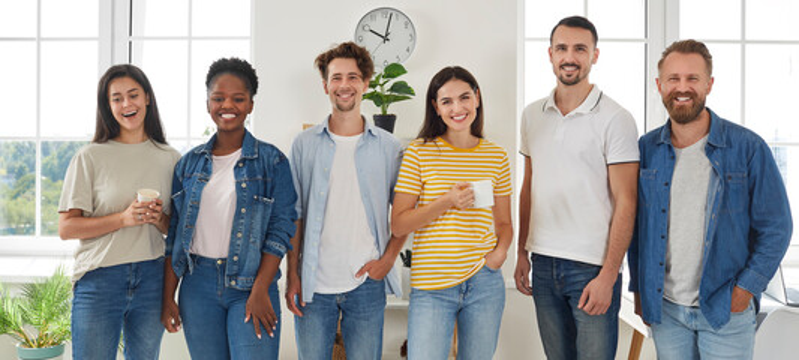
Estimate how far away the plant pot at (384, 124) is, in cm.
241.0
